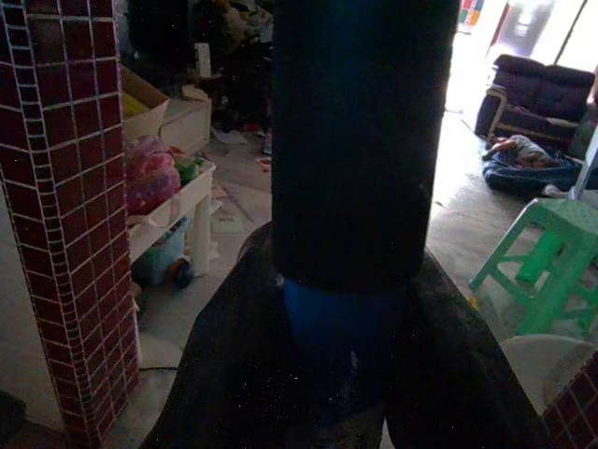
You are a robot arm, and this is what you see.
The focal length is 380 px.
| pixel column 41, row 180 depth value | 47 cm |
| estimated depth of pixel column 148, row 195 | 86 cm |
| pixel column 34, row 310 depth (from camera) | 58 cm |
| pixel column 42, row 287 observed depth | 55 cm |
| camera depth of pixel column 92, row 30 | 49 cm |
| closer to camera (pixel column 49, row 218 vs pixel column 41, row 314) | Pixel column 49, row 218 |
